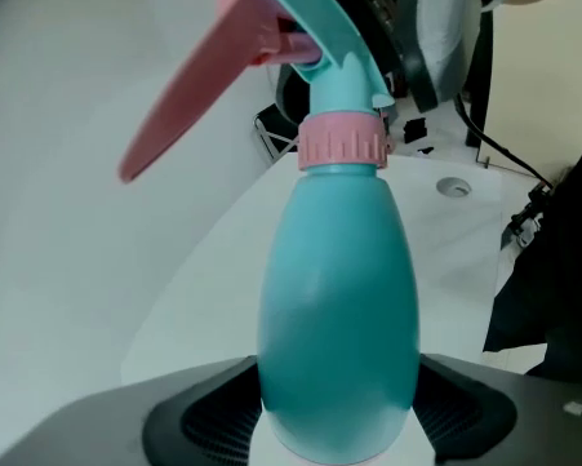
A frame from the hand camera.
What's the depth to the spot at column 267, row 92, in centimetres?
Approx. 121.5 centimetres.
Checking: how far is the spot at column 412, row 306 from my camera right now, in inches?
Approx. 2.1 inches.
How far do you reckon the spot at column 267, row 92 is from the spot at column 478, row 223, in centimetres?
Approx. 143.6 centimetres.
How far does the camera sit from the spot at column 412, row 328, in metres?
Approx. 0.051 metres.
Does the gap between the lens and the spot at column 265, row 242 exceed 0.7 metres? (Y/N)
N.
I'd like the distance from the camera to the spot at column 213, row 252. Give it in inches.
Approx. 17.7 inches.
